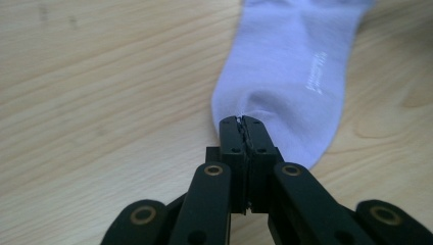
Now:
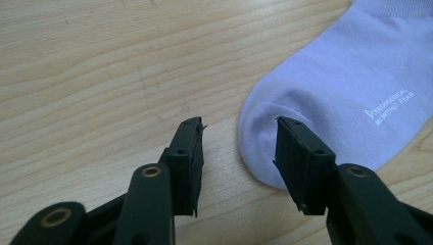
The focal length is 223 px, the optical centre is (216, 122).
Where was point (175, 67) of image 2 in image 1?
[93, 91]
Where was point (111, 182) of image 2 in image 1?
[22, 212]
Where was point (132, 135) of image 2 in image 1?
[46, 163]
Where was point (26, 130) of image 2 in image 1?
out of view
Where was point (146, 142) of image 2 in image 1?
[60, 168]
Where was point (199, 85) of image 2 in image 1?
[116, 107]
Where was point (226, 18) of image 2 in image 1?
[146, 38]
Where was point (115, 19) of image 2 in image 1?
[36, 46]
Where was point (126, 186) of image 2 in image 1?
[37, 215]
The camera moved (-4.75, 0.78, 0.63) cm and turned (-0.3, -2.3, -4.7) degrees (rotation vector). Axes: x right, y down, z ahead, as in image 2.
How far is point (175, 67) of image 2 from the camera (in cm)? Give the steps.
In image 1: (93, 91)
Lens distortion: small
Corrected for the turn = (93, 91) rotated by (0.3, 2.3, 4.7) degrees = (107, 81)
Parallax in x = 107 - 175 = -68 px
Pixels from centre = 107 - 216 = -109 px
Depth = (focal length · move right - pixels from centre · move ahead) / parallax = (223 · (-4.75) - (-109) · 0.63) / (-68) = (-1059.25 - (-68.67)) / (-68) = -990.58 / (-68) = 14.6 cm
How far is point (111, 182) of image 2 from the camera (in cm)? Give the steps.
In image 1: (22, 212)
Lens distortion: small
Corrected for the turn = (22, 212) rotated by (0.3, 2.3, 4.7) degrees = (31, 192)
Parallax in x = 31 - 111 = -80 px
Pixels from centre = 31 - 216 = -185 px
Depth = (focal length · move right - pixels from centre · move ahead) / parallax = (223 · (-4.75) - (-185) · 0.63) / (-80) = (-1059.25 - (-116.55)) / (-80) = -942.7 / (-80) = 11.8 cm
